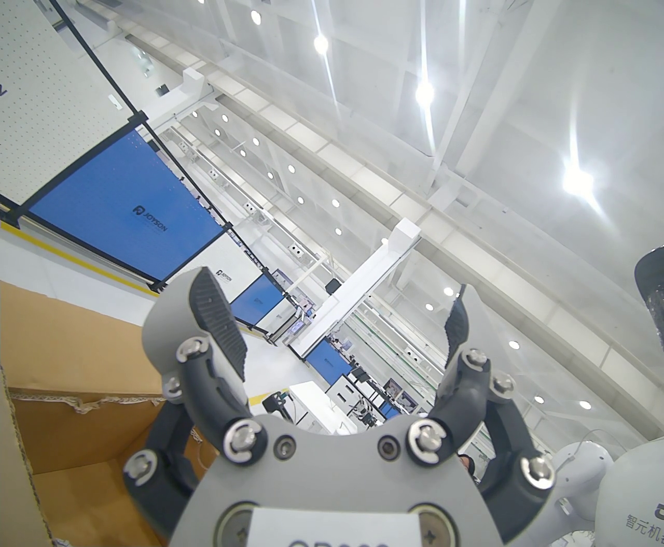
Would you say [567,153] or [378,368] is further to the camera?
[378,368]

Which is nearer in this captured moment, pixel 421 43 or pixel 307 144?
pixel 421 43

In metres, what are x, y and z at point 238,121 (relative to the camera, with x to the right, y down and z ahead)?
(-4.534, -6.876, 10.919)

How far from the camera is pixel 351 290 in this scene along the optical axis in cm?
849.8

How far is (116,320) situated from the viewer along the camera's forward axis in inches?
14.61

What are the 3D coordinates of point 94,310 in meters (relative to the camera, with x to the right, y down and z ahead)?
(-1.712, 0.256, 1.638)

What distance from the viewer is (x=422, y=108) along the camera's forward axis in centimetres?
728.8

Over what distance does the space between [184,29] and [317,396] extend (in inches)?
615.26

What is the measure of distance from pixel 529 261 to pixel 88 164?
32.369 feet

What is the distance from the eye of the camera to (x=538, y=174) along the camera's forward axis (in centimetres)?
636.2

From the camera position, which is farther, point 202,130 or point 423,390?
point 202,130

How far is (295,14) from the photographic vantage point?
288.28 inches

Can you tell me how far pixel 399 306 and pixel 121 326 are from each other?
36.052 feet

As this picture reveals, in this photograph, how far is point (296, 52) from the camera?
27.062 ft

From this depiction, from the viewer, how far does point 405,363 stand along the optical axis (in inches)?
391.89

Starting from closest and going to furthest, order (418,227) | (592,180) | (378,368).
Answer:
1. (592,180)
2. (418,227)
3. (378,368)

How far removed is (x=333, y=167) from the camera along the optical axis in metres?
9.137

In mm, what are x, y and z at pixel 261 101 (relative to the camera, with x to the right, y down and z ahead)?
(-3246, -7210, 10088)

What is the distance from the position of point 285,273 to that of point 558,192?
338.14 inches

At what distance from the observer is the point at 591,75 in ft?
13.849

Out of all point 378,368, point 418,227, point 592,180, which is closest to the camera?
point 592,180

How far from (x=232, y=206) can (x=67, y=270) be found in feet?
29.122

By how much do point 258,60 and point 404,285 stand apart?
10744mm
